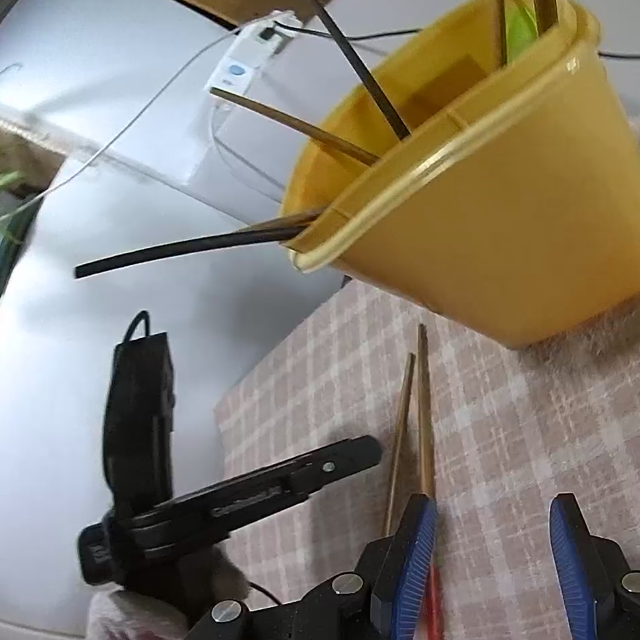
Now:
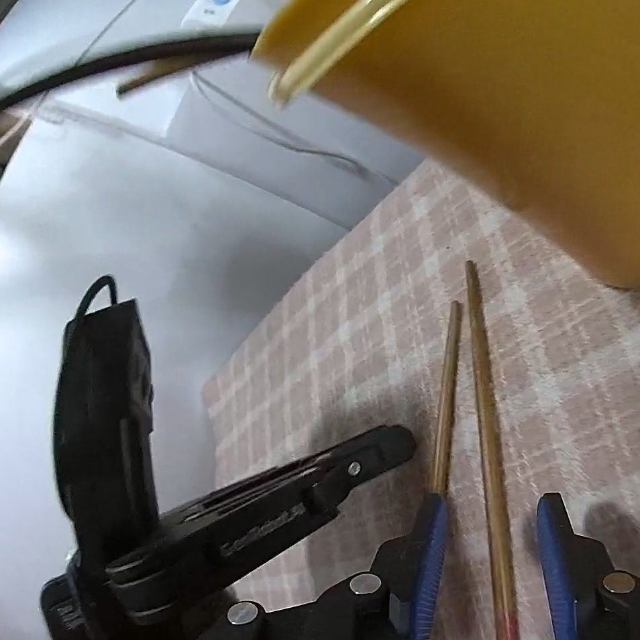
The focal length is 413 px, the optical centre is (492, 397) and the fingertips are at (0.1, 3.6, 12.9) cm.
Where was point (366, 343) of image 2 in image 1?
[350, 379]
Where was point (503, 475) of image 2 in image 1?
[434, 472]
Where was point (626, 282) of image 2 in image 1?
[514, 344]
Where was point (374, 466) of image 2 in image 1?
[346, 466]
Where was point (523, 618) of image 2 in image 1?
[445, 570]
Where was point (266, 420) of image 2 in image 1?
[271, 435]
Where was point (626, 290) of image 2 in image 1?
[514, 349]
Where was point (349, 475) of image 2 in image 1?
[324, 471]
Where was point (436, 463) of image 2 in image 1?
[394, 465]
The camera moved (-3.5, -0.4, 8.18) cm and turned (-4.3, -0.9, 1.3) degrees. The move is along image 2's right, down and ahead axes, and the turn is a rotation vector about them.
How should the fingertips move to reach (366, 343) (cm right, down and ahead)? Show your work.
Match in image 1: (350, 379)
Lens distortion: too large to triangulate
Estimated depth ≈ 23.1 cm
Right of the camera ≈ -7.3 cm
Down from the camera ≈ -3.2 cm
Offset = (right, down, depth) - fingertips = (-7.3, -3.2, 23.1) - (0.1, 3.6, 12.9) = (-7.4, -6.8, 10.2) cm
Between the fingers? no
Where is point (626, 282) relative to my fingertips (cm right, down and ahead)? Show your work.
Match in image 1: (514, 344)
Lens distortion: too large to triangulate
Estimated depth ≈ 13.8 cm
Right of the camera ≈ 4.8 cm
Down from the camera ≈ -4.1 cm
Offset = (right, down, depth) - fingertips = (4.8, -4.1, 13.8) - (0.1, 3.6, 12.9) = (4.7, -7.7, 0.9) cm
Between the fingers? no
